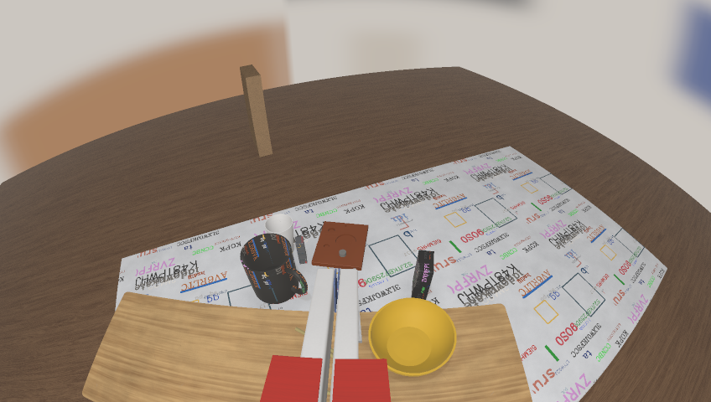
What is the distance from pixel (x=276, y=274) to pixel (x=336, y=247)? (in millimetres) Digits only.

156

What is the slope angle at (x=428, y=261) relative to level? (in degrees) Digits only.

1

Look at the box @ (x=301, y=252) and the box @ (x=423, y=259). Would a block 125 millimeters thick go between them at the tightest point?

yes

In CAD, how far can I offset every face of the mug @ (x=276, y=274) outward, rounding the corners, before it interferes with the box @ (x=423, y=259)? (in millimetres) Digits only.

162

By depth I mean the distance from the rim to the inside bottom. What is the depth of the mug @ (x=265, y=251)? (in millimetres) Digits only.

78

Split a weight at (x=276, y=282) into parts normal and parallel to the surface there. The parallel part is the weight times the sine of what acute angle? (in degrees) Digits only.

89

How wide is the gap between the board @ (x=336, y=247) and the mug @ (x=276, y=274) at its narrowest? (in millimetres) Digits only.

34

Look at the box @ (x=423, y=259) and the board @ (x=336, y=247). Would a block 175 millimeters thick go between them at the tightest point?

no

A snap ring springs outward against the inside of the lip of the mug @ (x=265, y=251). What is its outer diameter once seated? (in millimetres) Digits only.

77

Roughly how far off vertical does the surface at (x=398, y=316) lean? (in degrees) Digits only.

40

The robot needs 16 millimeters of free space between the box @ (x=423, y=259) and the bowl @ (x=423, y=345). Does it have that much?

yes

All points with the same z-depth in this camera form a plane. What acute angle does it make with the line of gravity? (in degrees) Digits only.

38

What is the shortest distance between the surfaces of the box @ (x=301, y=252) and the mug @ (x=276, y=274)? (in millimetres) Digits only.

19

